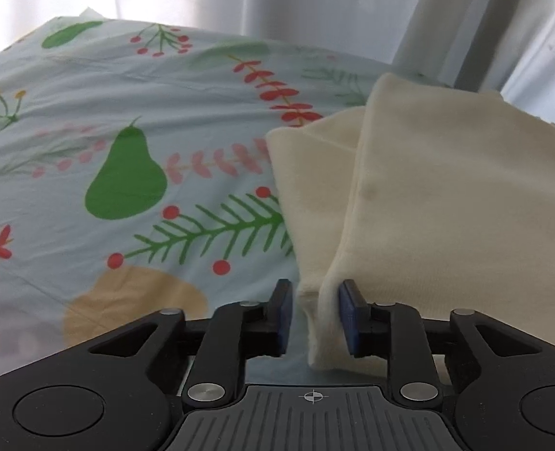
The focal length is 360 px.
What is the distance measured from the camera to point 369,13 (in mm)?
337

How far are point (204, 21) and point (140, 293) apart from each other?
36.4 cm

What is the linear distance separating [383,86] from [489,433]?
0.30 meters

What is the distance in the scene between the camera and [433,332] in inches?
3.51

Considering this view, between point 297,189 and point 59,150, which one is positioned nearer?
point 297,189

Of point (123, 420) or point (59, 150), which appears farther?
point (59, 150)

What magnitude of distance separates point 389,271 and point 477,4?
323 millimetres

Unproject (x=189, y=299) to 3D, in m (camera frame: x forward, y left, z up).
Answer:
(0.186, 0.047, -0.039)

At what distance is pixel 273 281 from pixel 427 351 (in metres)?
0.13

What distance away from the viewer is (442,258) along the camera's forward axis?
178mm

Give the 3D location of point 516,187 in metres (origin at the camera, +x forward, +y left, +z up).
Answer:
(0.229, -0.179, 0.026)

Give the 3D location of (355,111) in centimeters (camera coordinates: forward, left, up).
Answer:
(27.9, -6.3, 9.2)

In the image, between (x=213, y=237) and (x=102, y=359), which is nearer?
(x=102, y=359)

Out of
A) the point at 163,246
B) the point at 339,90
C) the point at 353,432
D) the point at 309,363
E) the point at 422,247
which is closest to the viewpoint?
the point at 353,432

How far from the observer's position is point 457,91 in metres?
0.30

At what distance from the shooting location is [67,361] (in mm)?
68

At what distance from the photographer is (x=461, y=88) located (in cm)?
37.9

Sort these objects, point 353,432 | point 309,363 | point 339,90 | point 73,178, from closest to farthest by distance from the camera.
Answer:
point 353,432 < point 309,363 < point 73,178 < point 339,90

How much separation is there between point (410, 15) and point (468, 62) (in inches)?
3.79

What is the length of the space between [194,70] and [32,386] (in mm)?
306

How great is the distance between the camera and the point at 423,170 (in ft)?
0.72

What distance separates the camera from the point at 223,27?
39.6 cm

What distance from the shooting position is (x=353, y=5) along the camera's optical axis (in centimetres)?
33.5
